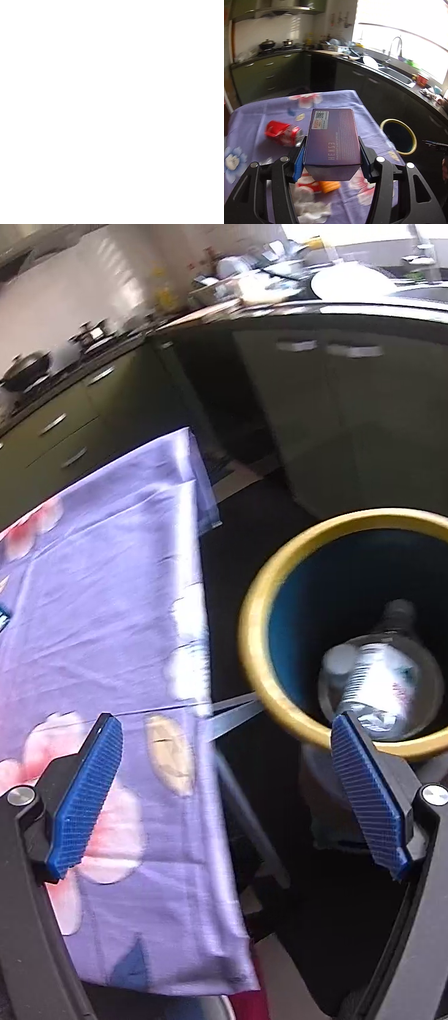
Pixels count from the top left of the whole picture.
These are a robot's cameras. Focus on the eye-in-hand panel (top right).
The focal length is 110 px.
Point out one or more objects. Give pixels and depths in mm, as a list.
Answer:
- orange sponge [330, 187]: 185 mm
- yellow-rimmed bin [399, 137]: 547 mm
- purple cream box [333, 135]: 103 mm
- purple flowered cloth [251, 117]: 345 mm
- crushed red can [283, 132]: 268 mm
- dark kitchen counter [366, 69]: 855 mm

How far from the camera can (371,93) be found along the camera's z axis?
0.911 m

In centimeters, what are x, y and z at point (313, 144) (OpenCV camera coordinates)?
(-2.1, 3.0, 9.5)

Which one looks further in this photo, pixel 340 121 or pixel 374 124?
pixel 374 124

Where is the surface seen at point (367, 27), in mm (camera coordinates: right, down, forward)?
(493, -1307, 1200)

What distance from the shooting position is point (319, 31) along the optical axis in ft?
5.569

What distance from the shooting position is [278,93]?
1708mm

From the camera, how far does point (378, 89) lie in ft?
2.747

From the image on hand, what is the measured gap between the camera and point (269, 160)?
0.748ft

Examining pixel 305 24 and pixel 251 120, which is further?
pixel 305 24

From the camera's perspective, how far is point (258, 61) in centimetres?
114.4

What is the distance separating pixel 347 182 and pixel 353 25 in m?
1.868

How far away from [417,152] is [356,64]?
3.277 ft

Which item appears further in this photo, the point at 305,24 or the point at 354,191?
the point at 305,24

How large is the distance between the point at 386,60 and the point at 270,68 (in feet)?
5.429

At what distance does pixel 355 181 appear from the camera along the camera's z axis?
239 millimetres

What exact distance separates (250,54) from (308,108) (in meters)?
1.801

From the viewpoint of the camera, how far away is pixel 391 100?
0.781m
